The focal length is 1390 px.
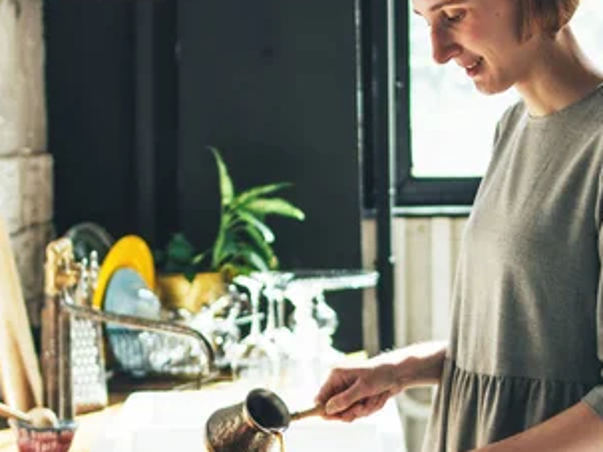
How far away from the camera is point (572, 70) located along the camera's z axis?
155cm

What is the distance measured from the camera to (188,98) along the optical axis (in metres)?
2.77

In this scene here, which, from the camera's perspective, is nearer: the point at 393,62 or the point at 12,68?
the point at 12,68

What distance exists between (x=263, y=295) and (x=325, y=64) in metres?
0.47

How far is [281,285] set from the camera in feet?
8.03

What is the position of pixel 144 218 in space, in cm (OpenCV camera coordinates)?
(-32, -2, 283)

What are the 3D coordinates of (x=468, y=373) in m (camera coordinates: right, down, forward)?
(0.20, 0.17, 1.62)

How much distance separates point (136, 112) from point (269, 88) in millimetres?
287

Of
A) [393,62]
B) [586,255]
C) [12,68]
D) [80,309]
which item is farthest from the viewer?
[393,62]

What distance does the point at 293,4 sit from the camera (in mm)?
2751

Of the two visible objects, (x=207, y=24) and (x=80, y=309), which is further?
(x=207, y=24)

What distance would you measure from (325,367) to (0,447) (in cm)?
61

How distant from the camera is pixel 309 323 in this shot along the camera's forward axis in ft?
7.74

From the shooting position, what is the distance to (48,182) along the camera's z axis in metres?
2.82

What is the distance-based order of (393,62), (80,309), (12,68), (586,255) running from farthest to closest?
(393,62), (12,68), (80,309), (586,255)

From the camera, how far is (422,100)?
3.08 m

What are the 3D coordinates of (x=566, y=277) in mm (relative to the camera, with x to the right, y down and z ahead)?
(283, 55, 1477)

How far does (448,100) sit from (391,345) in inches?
22.3

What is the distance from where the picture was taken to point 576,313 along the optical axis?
1483 millimetres

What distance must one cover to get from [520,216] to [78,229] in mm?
1309

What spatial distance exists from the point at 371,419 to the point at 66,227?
99 centimetres

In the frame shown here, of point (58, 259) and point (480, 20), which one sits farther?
point (58, 259)

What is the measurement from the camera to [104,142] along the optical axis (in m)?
2.85
